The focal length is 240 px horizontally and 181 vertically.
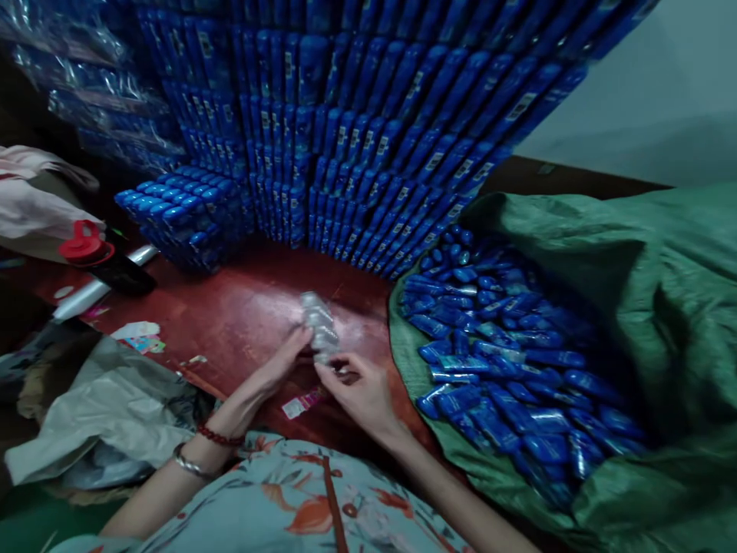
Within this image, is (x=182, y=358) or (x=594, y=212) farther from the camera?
(x=594, y=212)

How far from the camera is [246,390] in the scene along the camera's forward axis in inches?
10.58

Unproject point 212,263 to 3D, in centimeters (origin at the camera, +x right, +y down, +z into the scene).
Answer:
(-31.8, -3.5, 43.5)

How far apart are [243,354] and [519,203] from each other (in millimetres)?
586

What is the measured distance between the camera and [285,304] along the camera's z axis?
0.464 m

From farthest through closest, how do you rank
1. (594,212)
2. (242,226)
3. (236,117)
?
(242,226), (594,212), (236,117)

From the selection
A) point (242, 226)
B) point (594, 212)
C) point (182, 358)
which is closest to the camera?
point (182, 358)

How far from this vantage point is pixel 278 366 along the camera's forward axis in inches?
11.49

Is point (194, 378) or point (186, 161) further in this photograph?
point (186, 161)

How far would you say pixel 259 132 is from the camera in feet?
1.075

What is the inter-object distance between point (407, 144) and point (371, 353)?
414 mm

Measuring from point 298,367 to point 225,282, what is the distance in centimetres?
27.2

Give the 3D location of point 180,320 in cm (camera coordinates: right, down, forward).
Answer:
(-35.2, 11.1, 38.8)

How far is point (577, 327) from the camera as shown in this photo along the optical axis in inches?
19.75

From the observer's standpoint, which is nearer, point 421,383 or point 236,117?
point 236,117

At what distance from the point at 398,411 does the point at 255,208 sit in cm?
55.5

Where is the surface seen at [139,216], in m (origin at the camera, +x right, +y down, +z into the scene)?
(-0.353, -0.126, 0.302)

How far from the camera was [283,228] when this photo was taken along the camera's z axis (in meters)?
0.501

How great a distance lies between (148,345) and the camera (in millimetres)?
346

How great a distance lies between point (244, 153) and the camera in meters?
0.366

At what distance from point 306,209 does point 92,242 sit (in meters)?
0.357

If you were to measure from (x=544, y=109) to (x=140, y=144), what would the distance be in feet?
1.844

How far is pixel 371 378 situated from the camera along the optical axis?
0.293m
